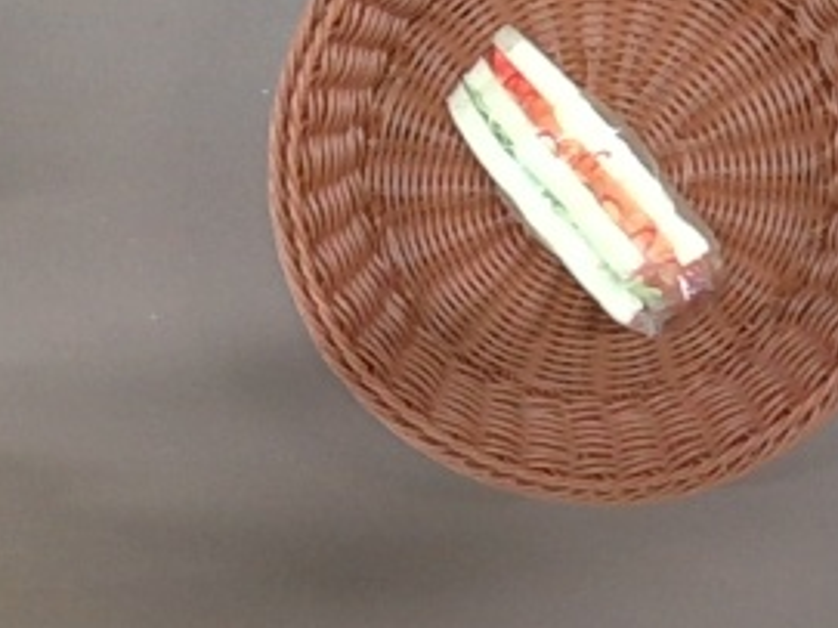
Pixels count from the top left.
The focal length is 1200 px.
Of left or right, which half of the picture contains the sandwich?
Right
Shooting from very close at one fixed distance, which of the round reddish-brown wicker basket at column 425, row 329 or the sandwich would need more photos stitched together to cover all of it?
The round reddish-brown wicker basket
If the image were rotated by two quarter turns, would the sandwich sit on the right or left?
Left
